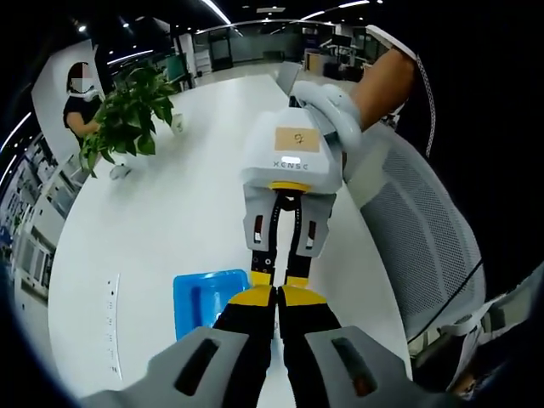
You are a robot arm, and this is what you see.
> Pixel (330, 80) or pixel (172, 102): which one is nearer the camera? Format: JSON
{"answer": "pixel (172, 102)"}
> Pixel (344, 225) or pixel (308, 266): which one is nearer the camera? Format: JSON
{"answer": "pixel (308, 266)"}
> Pixel (210, 78) or pixel (163, 176): which one is nearer the camera? Format: JSON
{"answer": "pixel (163, 176)"}
